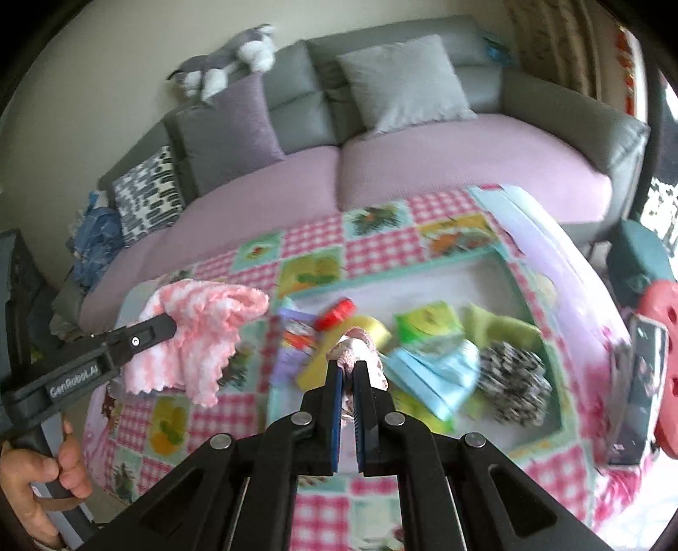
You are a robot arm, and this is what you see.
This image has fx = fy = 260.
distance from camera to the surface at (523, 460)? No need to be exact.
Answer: 0.18m.
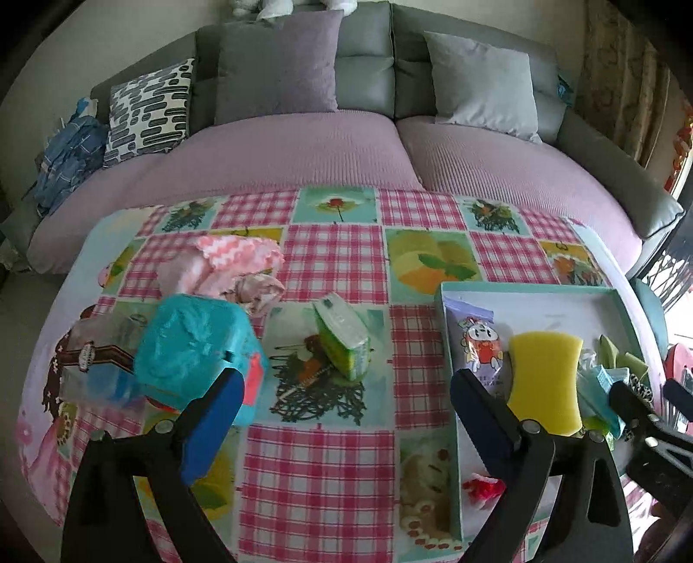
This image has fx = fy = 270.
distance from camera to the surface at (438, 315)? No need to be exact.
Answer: 0.25m.
